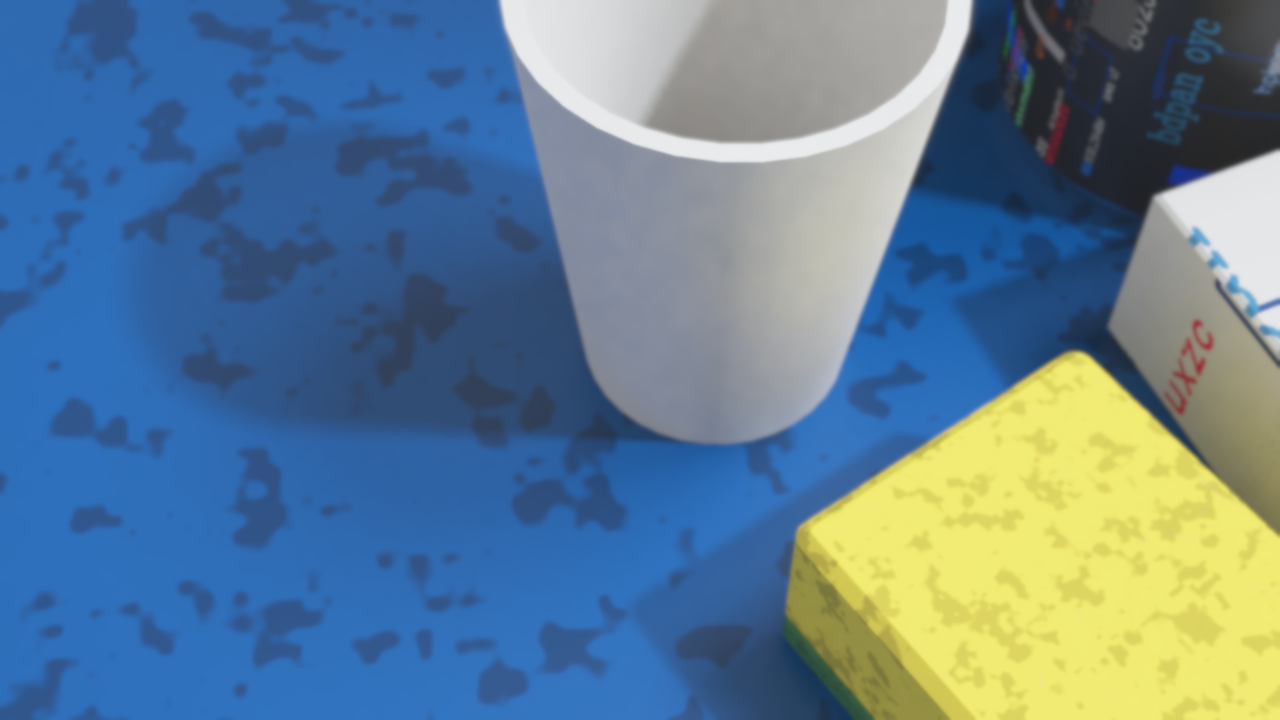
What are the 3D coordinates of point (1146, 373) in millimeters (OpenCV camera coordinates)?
(87, 2, 318)

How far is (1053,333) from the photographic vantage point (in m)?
0.326

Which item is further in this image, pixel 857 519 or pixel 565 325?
pixel 565 325

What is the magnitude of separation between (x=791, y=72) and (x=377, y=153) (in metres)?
0.088

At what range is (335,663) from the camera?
28.9cm

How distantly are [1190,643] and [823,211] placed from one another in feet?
0.256

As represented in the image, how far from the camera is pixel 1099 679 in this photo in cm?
25.2

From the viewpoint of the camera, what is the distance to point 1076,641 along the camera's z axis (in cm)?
25.6

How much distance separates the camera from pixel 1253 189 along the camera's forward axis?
0.297 meters

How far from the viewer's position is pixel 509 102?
0.357 m

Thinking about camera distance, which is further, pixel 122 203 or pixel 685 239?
pixel 122 203

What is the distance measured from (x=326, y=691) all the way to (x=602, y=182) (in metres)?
0.093

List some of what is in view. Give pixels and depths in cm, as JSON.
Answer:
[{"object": "cup", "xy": [726, 233], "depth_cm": 25.4}]

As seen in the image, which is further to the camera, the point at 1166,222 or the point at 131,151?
the point at 131,151

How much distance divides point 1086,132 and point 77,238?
0.600ft

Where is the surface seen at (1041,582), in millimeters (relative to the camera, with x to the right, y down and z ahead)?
(57, 31, 261)

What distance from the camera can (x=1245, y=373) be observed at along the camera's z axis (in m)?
0.289

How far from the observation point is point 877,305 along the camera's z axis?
32.9 centimetres
